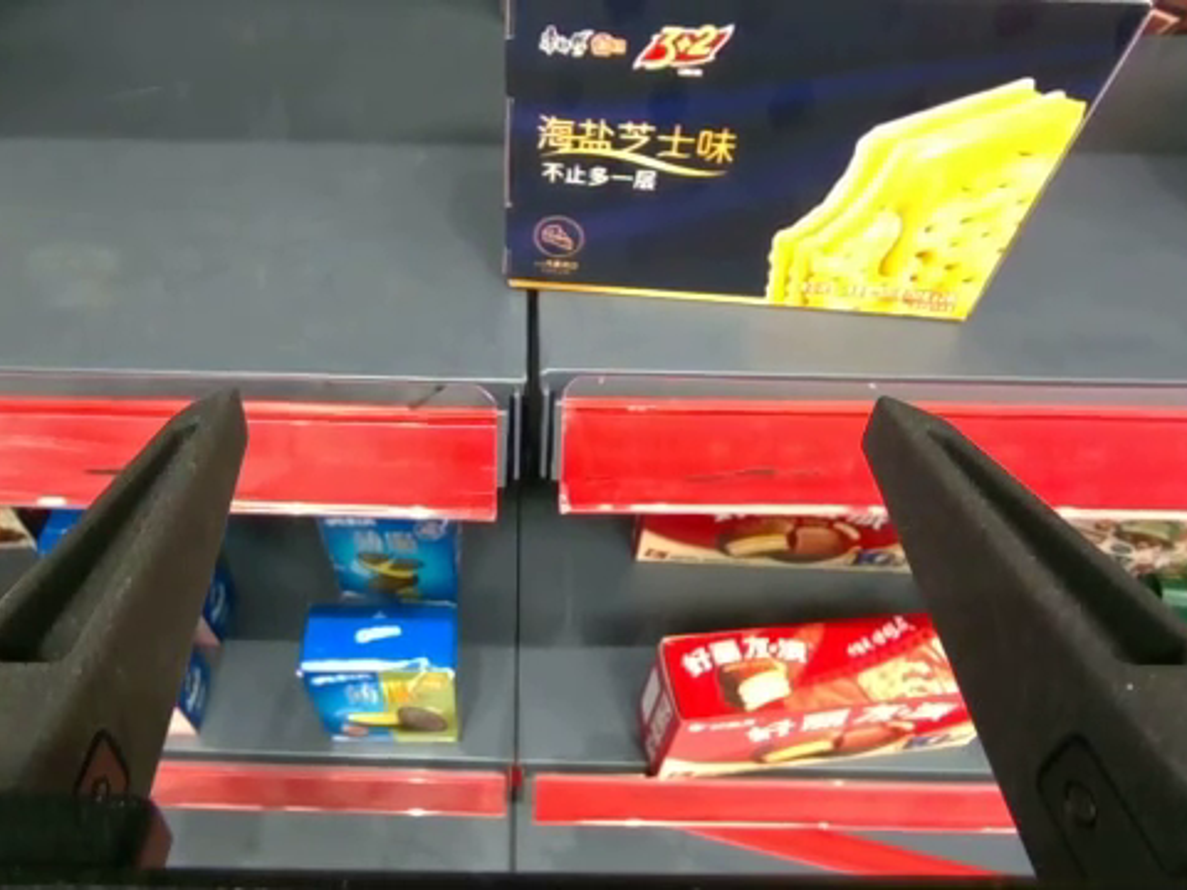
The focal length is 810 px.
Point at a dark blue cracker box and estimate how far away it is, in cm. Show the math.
Position in the image: (377, 658)
Opposite edges: (300, 672), (453, 672)
Span in pixels = 453 - 300 = 153 px
True span ~ 9.5 cm
Distance from the camera = focal length * true span / span in pixels = 810 * 9.5 / 153 = 50.3 cm
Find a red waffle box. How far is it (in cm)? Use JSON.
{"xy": [767, 695], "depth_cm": 50.5}
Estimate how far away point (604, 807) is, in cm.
59.6
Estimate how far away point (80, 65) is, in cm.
39.3
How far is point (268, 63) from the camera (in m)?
0.39
